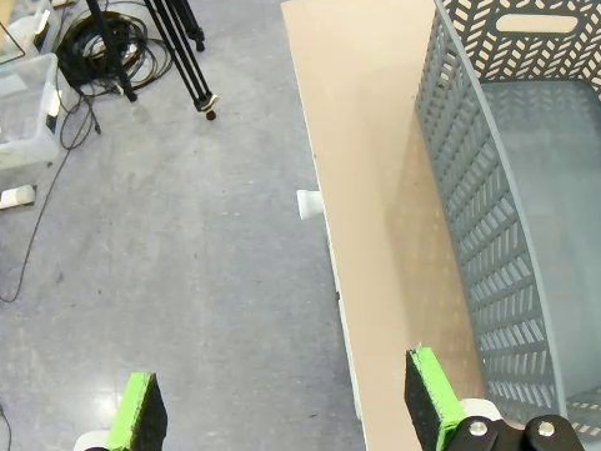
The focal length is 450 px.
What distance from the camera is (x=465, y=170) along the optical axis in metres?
0.279

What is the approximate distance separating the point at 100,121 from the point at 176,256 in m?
0.578

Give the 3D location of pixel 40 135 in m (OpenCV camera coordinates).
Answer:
(-0.832, -0.294, 1.270)

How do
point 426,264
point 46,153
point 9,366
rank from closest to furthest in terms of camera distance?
point 426,264, point 9,366, point 46,153

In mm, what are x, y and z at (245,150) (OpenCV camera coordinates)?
(-165, -227, 1347)

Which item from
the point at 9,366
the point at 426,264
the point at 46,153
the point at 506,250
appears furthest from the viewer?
the point at 46,153

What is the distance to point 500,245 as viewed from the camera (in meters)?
0.244

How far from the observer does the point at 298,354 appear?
1156 mm

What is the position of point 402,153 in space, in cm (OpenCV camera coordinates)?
(8.4, -6.0, 36.3)

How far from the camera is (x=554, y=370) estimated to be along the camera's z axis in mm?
191

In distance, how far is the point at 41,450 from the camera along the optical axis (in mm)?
1083

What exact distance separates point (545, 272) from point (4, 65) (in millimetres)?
1765

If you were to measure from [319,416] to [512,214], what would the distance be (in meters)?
1.018

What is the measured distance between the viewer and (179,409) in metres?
1.118

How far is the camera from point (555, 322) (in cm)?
31.1

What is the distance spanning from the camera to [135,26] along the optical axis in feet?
5.032

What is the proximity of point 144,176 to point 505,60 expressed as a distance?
3.896ft

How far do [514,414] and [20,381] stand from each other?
1396 millimetres

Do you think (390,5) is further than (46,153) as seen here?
No

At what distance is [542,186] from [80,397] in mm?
1267

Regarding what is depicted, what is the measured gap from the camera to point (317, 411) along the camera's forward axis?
1108 millimetres

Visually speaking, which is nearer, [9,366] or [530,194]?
[530,194]

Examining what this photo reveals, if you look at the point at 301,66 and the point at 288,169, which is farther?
the point at 288,169
